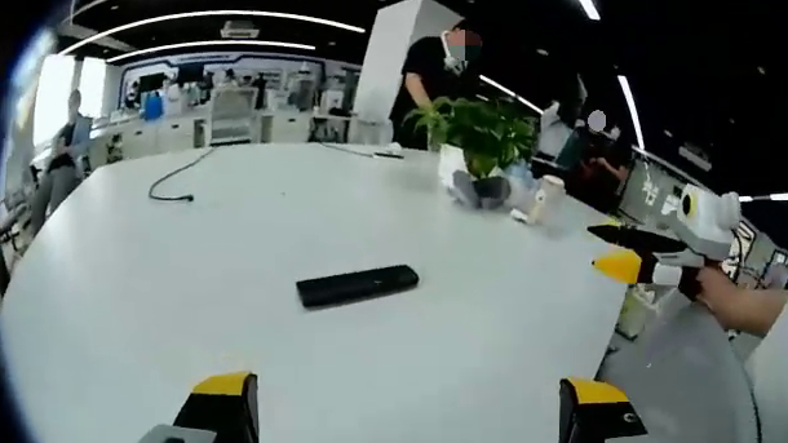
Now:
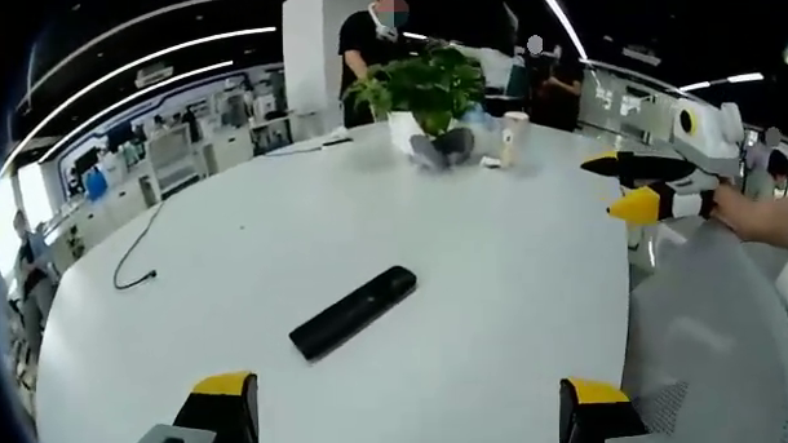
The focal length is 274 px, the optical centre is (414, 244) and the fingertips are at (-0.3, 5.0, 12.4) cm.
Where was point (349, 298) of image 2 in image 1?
[357, 274]
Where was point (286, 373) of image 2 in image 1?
[286, 317]
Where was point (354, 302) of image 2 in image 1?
[361, 279]
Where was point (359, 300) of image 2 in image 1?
[366, 279]
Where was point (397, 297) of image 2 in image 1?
[400, 288]
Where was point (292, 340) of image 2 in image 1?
[298, 287]
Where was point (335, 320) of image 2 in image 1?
[340, 287]
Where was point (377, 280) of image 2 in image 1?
[385, 270]
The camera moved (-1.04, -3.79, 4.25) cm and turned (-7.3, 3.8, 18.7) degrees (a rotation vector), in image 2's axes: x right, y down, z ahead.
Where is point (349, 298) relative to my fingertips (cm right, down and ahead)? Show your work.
Same point in image 1: (357, 274)
Lens distortion: small
With the camera's turn undone = (357, 274) rotated by (7.3, -3.8, -18.7) degrees = (346, 259)
Disparity in y = 259 - 298 = -39 px
Pixels from centre = 259 - 244 = 15 px
Depth = (focal length * move down - pixels from centre * move ahead) / disparity = (274 * (-3.79) - 15 * 4.25) / (-39) = (-1038.46 - 63.75) / (-39) = -1102.21 / (-39) = 28.3 cm
Right of the camera: about -6.9 cm
Down from the camera: about 5.7 cm
From the fingertips = (right, down, depth) - fingertips = (-6.9, 5.7, 28.3) - (-0.3, 5.0, 12.4) = (-6.6, 0.7, 15.9) cm
Between the fingers? no
